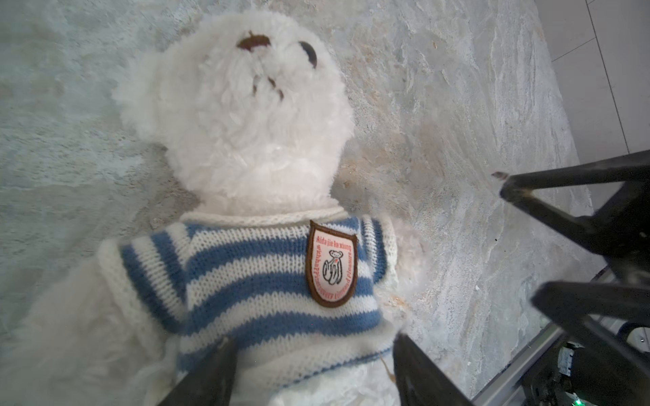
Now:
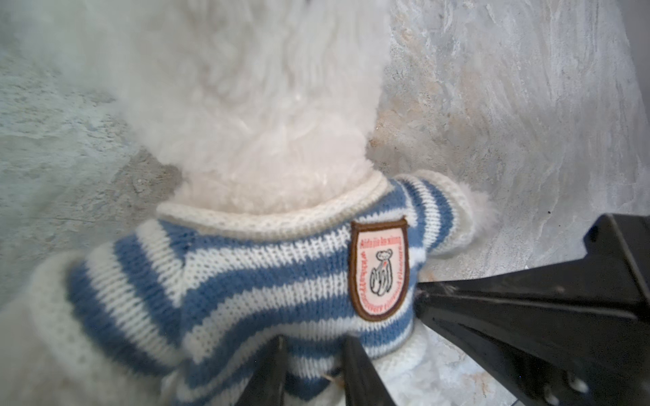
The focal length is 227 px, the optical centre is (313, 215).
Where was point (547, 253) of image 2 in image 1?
[495, 274]
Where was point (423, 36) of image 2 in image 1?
[389, 96]
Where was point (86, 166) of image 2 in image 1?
[112, 209]
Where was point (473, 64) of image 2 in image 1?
[431, 118]
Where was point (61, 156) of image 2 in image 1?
[93, 201]
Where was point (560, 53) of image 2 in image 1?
[503, 107]
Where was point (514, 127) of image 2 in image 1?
[466, 169]
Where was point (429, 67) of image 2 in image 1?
[394, 121]
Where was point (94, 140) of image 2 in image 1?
[119, 188]
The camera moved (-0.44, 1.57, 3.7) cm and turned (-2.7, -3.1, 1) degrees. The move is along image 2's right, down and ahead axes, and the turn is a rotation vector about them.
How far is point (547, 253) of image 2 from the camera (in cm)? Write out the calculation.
Same point in image 1: (495, 274)
Lens distortion: small
With the camera's turn undone = (495, 274) rotated by (2.7, 3.1, -1) degrees = (515, 262)
Parallax in x = 515 - 547 = -32 px
Pixels from centre = 515 - 313 = 202 px
Depth = (focal length * move right - pixels from centre * move ahead) / parallax = (227 * (-0.44) - 202 * 3.7) / (-32) = (-99.88 - 747.4) / (-32) = -847.28 / (-32) = 26.5 cm
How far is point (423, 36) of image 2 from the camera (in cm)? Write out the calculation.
Same point in image 1: (389, 96)
Lens distortion: small, but non-square pixels can throw off triangulation
Depth ~ 21.5 cm
